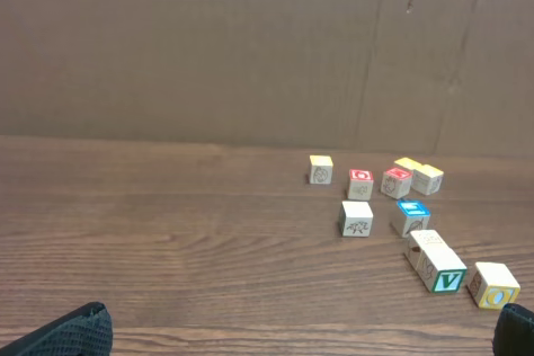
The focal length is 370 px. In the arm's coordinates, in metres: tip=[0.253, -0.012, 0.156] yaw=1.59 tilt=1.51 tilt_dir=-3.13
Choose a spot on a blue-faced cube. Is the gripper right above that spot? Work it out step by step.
Blue-faced cube: pixel (410, 214)
Where the gripper would land: below the picture
Gap right in the picture ≈ 0.138 m
Gap up in the picture ≈ 0.275 m
Picture right, in the arm's axes = (cos(yaw), sin(yaw)) = (cos(1.59), sin(1.59)) = (-0.019, 1.000)
Picture up, in the arm's axes = (-sin(yaw), cos(yaw)) = (-1.000, -0.019)
Move = gap right · picture right + gap up · picture up = 0.138 · (-0.019, 1.000) + 0.275 · (-1.000, -0.019) = (-0.278, 0.133) m
Goal = tip + move = (0.253, -0.012) + (-0.278, 0.133) = (-0.025, 0.121) m
Distance to move = √((-0.278)² + 0.133²) = 0.308 m
Lined up (within 0.02 m)? 0.308 ≥ 0.02, so no
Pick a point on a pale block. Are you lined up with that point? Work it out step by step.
Pale block: pixel (492, 285)
Where the gripper would land: below the picture
Gap right in the picture ≈ 0.185 m
Gap up in the picture ≈ 0.171 m
Picture right, in the arm's axes = (cos(yaw), sin(yaw)) = (cos(1.59), sin(1.59)) = (-0.019, 1.000)
Picture up, in the arm's axes = (-sin(yaw), cos(yaw)) = (-1.000, -0.019)
Move = gap right · picture right + gap up · picture up = 0.185 · (-0.019, 1.000) + 0.171 · (-1.000, -0.019) = (-0.175, 0.182) m
Goal = tip + move = (0.253, -0.012) + (-0.175, 0.182) = (0.078, 0.170) m
Distance to move = √((-0.175)² + 0.182²) = 0.252 m
Lined up (within 0.02 m)? 0.252 ≥ 0.02, so no
